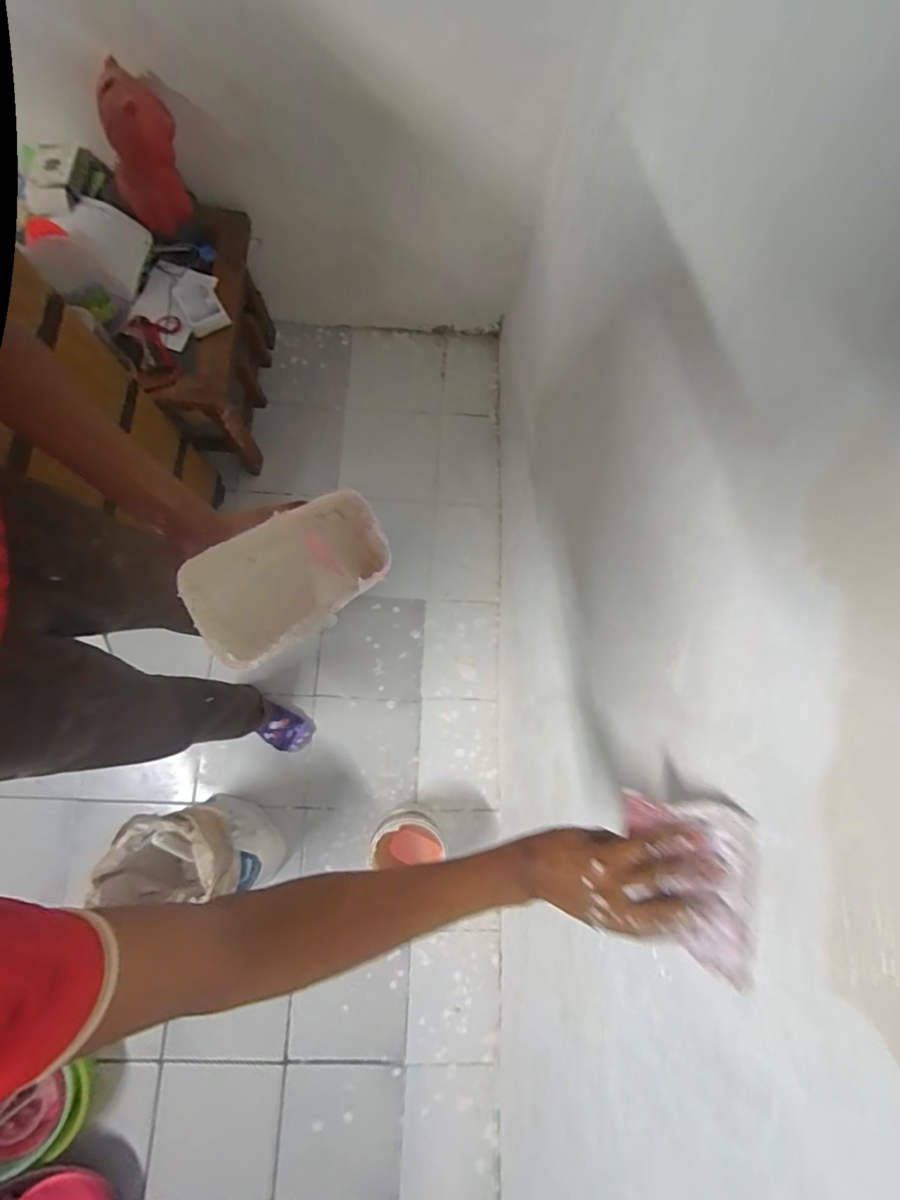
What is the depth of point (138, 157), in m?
0.953
